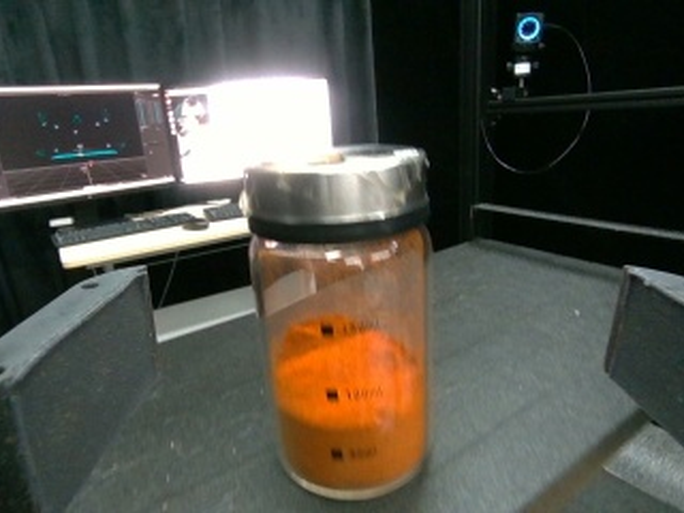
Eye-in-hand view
Depth check: is the spot at (415, 58) in front of the spot at (593, 180) from the camera's point of view? Reply YES or NO. NO.
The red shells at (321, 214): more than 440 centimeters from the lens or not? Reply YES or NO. I'd need a view that shows the red shells, and this one doesn't.
i need the depth for the monitor at (249, 129)
Tell me briefly. Around 186 centimeters.
I'd like to know which is nearer the camera: the spot at (58, 118) or the spot at (580, 54). Tell me briefly. The spot at (580, 54), it seems.
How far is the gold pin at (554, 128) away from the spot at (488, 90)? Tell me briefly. I don't see a gold pin.
